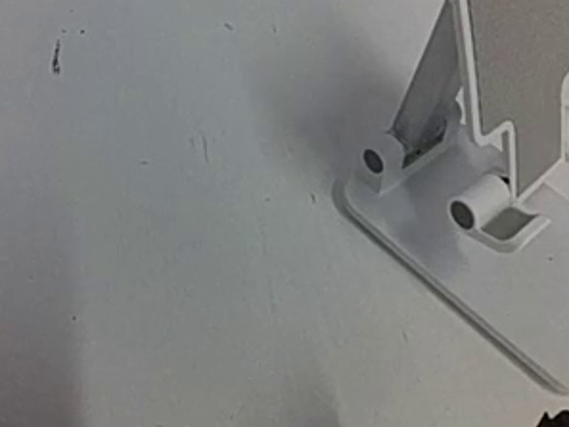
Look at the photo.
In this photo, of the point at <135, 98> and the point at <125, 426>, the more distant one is the point at <135, 98>.
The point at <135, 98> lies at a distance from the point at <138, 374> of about 12.5 centimetres.
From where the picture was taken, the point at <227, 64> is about 28.2 centimetres away.
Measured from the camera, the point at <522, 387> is 18.7 centimetres away.
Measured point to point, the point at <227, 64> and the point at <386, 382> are 15.8 centimetres apart.
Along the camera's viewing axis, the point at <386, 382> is 18.9 centimetres out.
